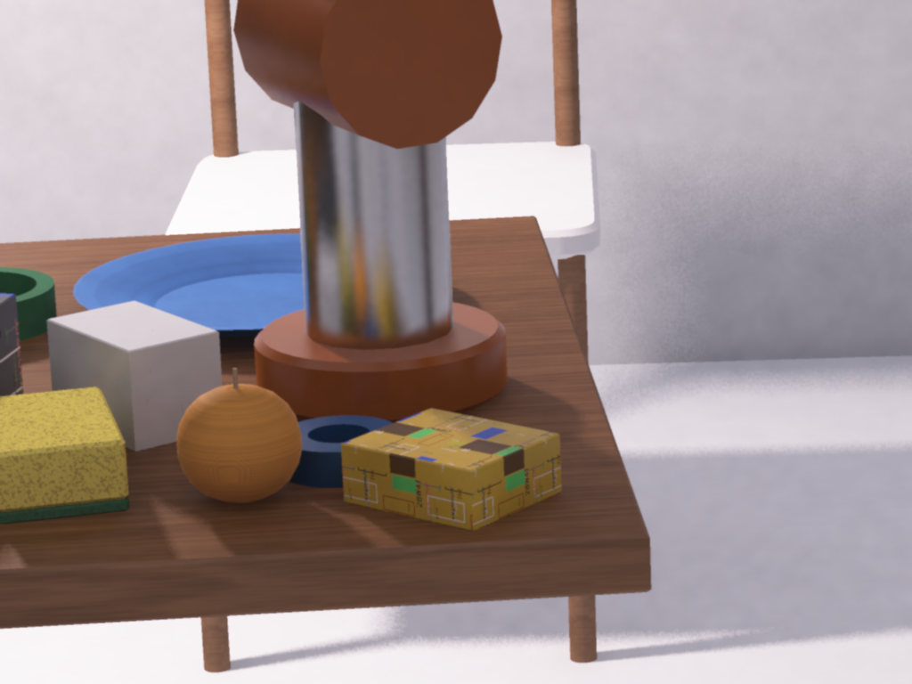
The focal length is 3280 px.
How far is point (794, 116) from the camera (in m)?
4.321
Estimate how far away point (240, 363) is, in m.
1.868
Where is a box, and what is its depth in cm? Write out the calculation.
Location: (451, 468)
Opposite edges: (341, 447), (561, 491)
Span in the image = √((561 - 341)² + (491 - 447)²) = 224 px
Actual span ≈ 11.0 cm
Depth = focal length × actual span / span in the image = 3280 × 11.0 / 224 = 161.1 cm
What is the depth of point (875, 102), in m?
4.313
